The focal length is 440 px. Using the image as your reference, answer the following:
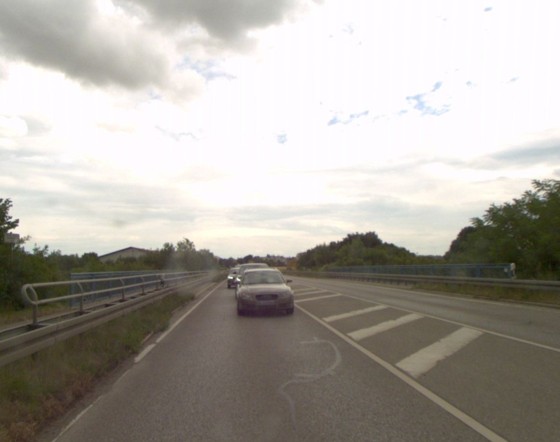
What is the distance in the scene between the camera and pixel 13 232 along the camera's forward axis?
14.3m

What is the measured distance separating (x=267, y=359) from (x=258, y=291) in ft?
19.4

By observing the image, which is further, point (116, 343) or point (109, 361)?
point (116, 343)

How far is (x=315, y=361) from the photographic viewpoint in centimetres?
742

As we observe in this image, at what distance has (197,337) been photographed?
10.0 m

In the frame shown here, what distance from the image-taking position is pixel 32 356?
519 centimetres

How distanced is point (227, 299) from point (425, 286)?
10.2m

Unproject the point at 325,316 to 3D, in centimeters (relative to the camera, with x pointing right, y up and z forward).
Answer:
(130, -297, 1346)

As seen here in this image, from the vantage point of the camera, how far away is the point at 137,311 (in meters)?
11.2

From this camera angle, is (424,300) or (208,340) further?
(424,300)

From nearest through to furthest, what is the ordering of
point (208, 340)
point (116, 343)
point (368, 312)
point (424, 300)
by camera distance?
point (116, 343), point (208, 340), point (368, 312), point (424, 300)

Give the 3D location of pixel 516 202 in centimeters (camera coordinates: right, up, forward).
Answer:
(1051, 67, 2160)

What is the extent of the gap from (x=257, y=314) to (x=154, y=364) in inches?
229

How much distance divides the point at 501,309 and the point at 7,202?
1671cm

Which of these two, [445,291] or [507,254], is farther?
[445,291]

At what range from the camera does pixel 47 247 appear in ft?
59.7

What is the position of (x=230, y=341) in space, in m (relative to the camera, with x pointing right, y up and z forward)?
(-1.15, -2.68, 9.44)

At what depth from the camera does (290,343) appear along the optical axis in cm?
906

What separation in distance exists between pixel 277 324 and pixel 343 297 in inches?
367

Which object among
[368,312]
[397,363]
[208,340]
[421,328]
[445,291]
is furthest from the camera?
[445,291]

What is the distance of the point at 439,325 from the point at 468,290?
9442 mm

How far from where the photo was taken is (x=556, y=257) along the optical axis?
1679cm

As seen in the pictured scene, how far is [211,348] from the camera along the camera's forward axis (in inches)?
336
